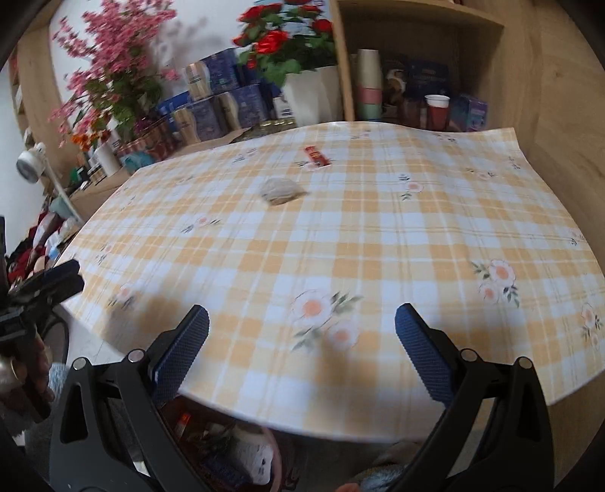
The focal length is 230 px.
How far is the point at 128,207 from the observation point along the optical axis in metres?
0.459

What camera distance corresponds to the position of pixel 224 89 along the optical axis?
0.675 metres

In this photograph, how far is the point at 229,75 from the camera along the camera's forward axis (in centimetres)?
63.0

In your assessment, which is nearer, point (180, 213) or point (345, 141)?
point (180, 213)

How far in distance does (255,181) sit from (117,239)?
1.031ft

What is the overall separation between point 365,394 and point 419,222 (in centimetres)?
20.6

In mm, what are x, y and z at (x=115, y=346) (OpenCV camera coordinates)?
(-234, 129, 198)

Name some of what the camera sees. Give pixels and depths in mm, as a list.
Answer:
- checked tablecloth [378,246]: 247 mm
- wooden shelf [416,57]: 523 mm
- red wrapper [317,156]: 420 mm

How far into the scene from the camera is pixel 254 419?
0.142 metres

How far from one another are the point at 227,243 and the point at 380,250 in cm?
18.7

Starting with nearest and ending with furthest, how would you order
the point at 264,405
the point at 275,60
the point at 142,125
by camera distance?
1. the point at 264,405
2. the point at 275,60
3. the point at 142,125

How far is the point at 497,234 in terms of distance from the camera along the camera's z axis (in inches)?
8.76

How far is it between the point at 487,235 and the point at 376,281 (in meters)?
0.167

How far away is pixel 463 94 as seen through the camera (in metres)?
0.489

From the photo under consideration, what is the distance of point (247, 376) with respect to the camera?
17.0cm

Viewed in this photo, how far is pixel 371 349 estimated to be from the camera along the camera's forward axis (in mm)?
171

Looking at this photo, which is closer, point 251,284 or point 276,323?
point 276,323

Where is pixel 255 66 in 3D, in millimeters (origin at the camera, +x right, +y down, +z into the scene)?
(-140, -513, 526)
